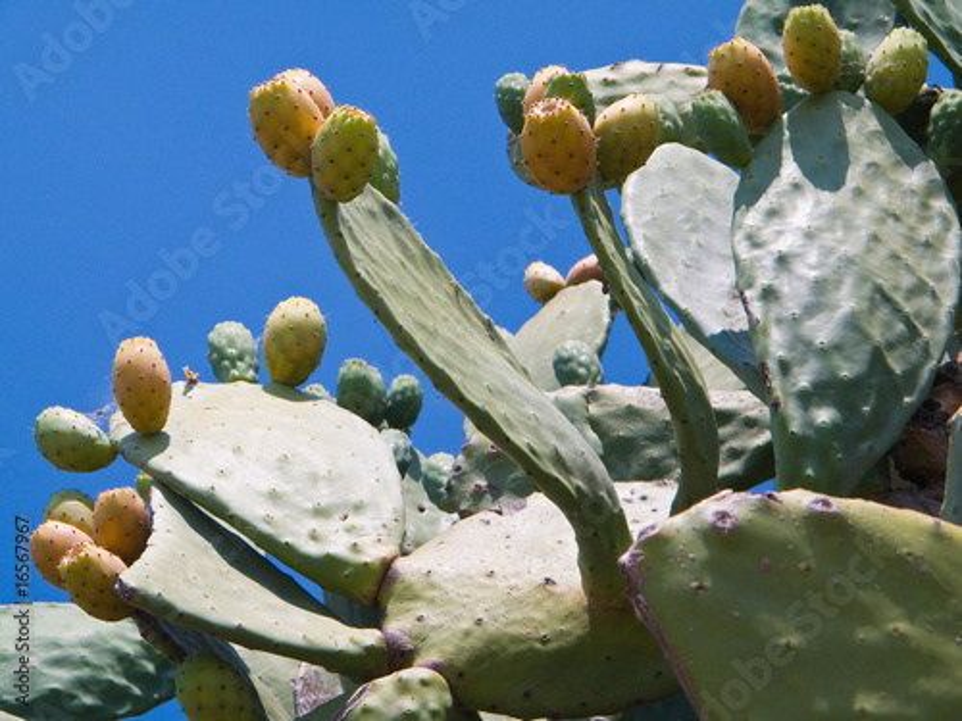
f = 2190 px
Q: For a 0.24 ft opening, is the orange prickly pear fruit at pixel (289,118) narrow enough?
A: Yes
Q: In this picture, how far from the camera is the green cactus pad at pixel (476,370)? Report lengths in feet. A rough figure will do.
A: Approx. 5 ft
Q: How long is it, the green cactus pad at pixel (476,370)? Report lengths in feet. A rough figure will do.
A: Approx. 1 ft
